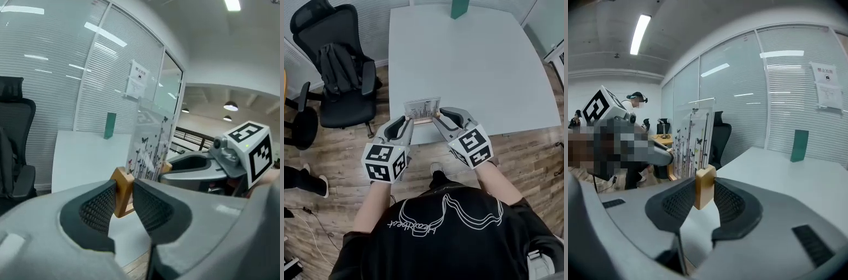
Pick the nearer of the sheet at column 148, row 141 and the point at column 122, row 136.
Answer:
The sheet at column 148, row 141.
Pick the nearer of the point at column 84, row 61 and the point at column 165, row 53.
Answer:
The point at column 84, row 61.
Pick the nearer of the point at column 118, row 115 and the point at column 180, row 71.
Answer:
The point at column 118, row 115.
